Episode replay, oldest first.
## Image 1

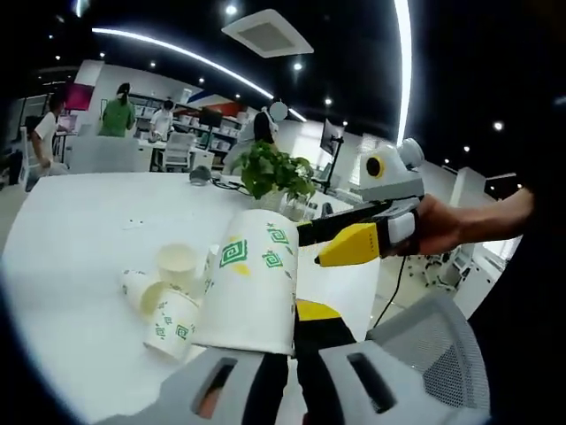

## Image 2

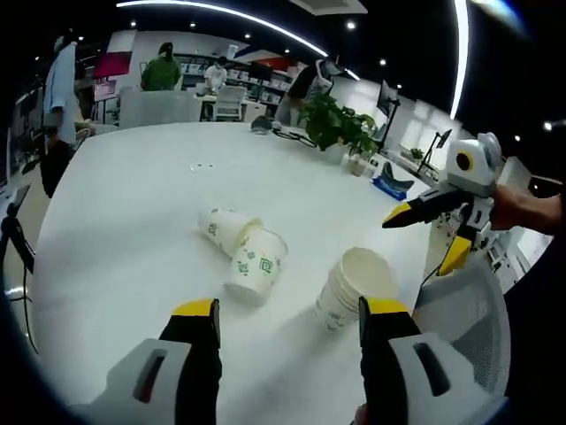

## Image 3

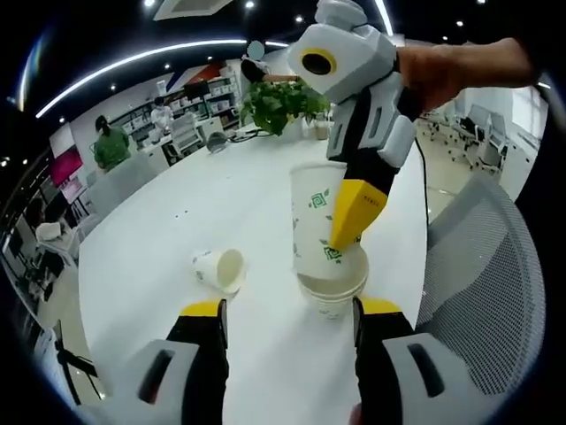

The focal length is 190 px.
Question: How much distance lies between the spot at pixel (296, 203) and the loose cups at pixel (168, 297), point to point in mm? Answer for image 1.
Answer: 732 mm

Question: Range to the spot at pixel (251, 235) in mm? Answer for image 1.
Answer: 104 mm

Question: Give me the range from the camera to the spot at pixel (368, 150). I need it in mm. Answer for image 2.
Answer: 763 mm

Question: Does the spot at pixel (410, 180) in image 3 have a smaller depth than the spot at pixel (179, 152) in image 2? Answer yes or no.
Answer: yes

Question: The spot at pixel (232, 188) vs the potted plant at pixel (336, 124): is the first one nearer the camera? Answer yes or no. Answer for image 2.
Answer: yes

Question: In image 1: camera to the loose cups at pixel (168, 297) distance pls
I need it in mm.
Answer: 190 mm

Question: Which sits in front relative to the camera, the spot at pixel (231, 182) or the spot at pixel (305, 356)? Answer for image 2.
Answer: the spot at pixel (305, 356)

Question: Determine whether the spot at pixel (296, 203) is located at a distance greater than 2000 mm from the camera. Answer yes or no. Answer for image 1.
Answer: no

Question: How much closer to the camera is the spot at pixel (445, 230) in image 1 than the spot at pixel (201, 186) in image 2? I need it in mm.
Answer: 221 mm

